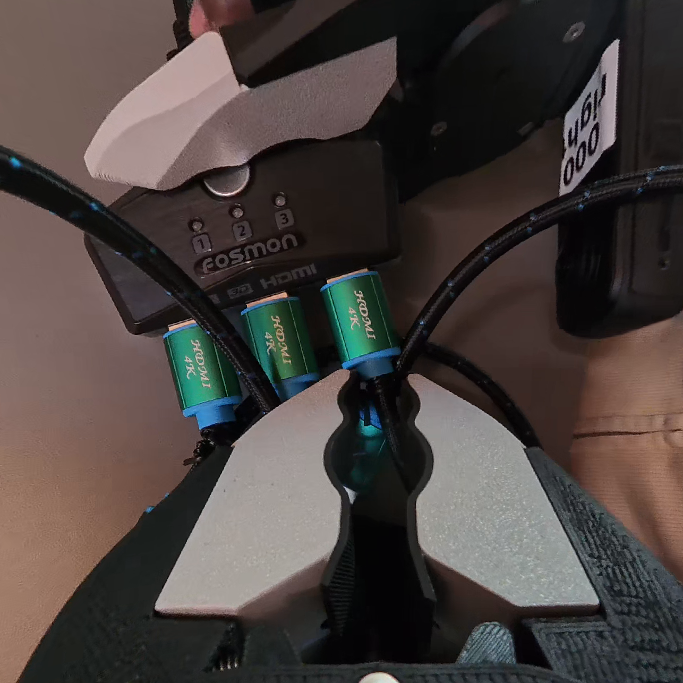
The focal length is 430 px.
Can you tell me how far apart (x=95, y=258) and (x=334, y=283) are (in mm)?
74

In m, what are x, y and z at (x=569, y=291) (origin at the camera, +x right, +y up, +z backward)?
(0.077, 0.016, -0.139)

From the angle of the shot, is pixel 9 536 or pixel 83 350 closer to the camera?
pixel 9 536

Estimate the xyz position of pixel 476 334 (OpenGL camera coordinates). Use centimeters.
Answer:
(6.2, 0.2, -18.7)

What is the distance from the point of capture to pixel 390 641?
0.125 m

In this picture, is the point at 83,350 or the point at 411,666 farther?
the point at 83,350

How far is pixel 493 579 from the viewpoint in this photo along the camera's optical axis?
0.195 ft

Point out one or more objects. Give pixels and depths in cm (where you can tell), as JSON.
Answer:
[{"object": "black braided cable", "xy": [388, 410]}, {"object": "black HDMI switch", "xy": [248, 239], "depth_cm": 13.9}, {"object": "white label", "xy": [593, 122], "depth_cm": 13.4}]

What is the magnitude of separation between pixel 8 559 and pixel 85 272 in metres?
0.097

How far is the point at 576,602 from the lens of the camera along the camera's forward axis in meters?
0.055

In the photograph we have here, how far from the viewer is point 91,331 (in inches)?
6.29

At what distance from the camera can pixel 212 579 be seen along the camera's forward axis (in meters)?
0.064

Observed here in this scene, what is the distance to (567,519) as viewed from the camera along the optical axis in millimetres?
69

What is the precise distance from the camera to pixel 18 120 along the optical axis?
0.594 ft

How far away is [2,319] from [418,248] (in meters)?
0.155

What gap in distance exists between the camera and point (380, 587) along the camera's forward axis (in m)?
0.134

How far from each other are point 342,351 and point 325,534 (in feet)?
0.229
